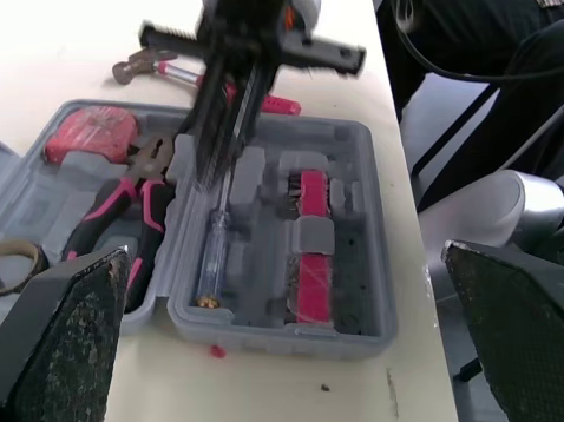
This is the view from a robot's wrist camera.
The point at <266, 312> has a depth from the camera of 25 centimeters.
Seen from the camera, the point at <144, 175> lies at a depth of 31 centimeters.
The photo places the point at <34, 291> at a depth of 7 centimeters.
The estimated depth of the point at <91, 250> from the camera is 26 centimeters.
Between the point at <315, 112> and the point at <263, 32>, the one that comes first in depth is the point at <263, 32>.
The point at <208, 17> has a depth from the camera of 22 centimeters.
